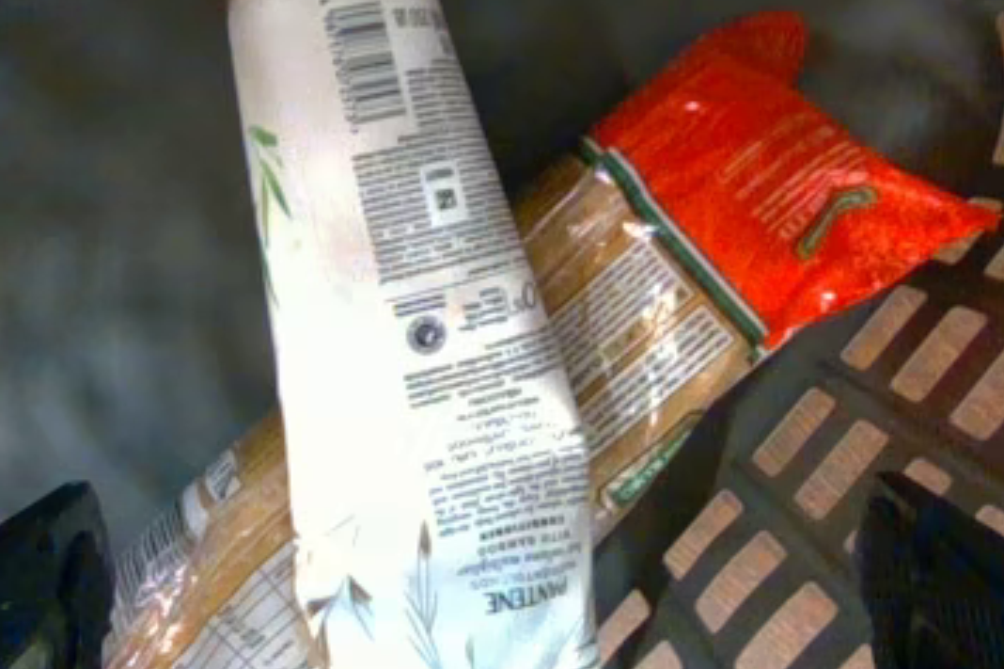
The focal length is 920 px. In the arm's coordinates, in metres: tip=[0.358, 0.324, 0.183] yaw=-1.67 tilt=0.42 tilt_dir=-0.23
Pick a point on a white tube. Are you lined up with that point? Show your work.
White tube: at (390, 263)
Spot straight below the gripper: (458, 342)
Error right in the picture ≈ -0.015 m
Error up in the picture ≈ 0.017 m
Picture right, in the arm's axes = (cos(yaw), sin(yaw)) = (cos(-1.67), sin(-1.67)) = (-0.099, -0.995)
Picture up, in the arm's axes = (-sin(yaw), cos(yaw)) = (0.995, -0.099)
Move = error right × picture right + error up × picture up = -0.015 × (-0.099, -0.995) + 0.017 × (0.995, -0.099) = (0.018, 0.013) m
Target = tip + move = (0.358, 0.324) + (0.018, 0.013) = (0.376, 0.337) m
Distance to move = √(0.018² + 0.013²) = 0.022 m
Lined up (within 0.02 m)? 0.022 ≥ 0.02, so no
